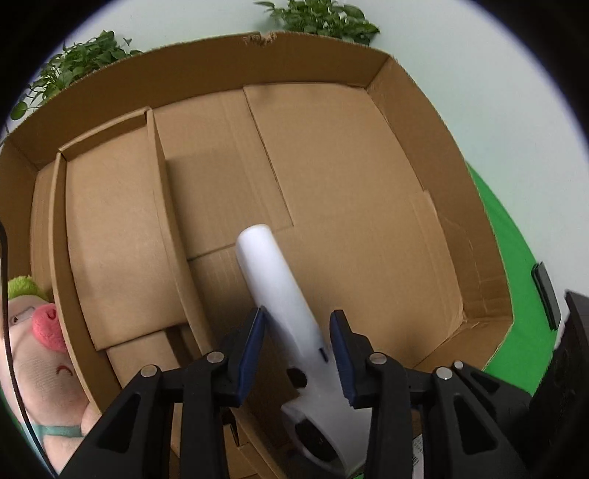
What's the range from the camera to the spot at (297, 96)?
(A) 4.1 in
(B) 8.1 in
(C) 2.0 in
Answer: (B) 8.1 in
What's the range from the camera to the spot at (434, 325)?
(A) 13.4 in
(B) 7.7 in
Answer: (B) 7.7 in
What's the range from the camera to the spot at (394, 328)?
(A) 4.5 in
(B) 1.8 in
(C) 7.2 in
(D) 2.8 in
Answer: (C) 7.2 in
